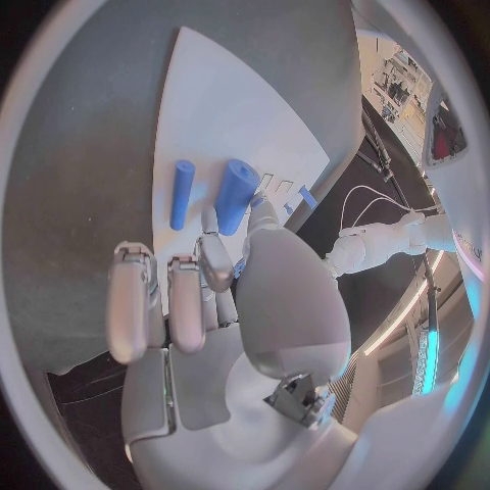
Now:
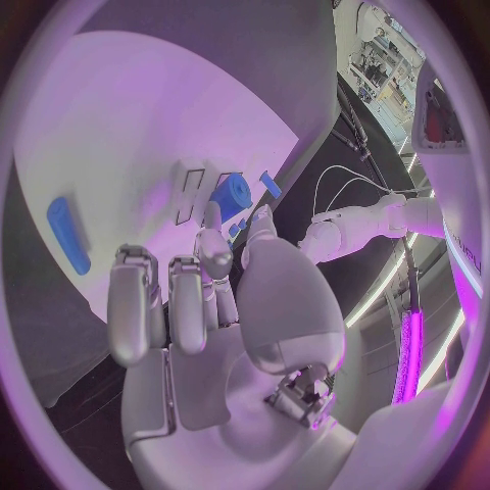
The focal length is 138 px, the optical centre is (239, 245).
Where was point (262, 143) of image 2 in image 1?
[305, 160]
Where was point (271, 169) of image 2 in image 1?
[307, 184]
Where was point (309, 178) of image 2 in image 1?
[336, 196]
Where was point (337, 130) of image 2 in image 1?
[362, 151]
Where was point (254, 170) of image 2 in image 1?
[296, 182]
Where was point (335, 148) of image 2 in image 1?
[360, 170]
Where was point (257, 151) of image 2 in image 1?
[301, 166]
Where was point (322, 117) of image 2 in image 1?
[349, 140]
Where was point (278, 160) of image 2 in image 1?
[313, 176]
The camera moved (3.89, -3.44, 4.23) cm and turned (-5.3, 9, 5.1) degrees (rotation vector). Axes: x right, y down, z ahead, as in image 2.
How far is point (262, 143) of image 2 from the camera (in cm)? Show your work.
Match in image 1: (305, 160)
Lens distortion: too large to triangulate
Estimated depth ≈ 17.3 cm
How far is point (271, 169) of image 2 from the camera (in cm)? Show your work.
Match in image 1: (307, 184)
Lens distortion: too large to triangulate
Estimated depth ≈ 26.3 cm
